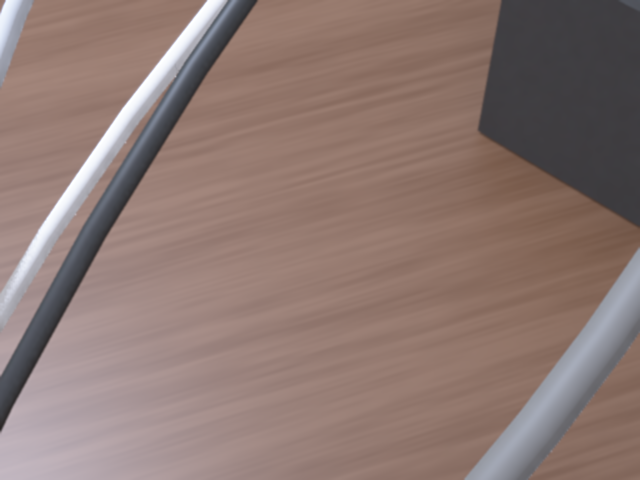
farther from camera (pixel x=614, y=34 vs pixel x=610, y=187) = pixel x=610, y=187
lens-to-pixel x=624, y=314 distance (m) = 0.269
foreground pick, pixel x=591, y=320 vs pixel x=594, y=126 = pixel x=591, y=320
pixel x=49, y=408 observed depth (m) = 0.448
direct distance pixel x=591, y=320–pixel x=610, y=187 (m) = 0.225
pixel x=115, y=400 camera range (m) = 0.449
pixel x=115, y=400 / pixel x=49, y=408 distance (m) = 0.026
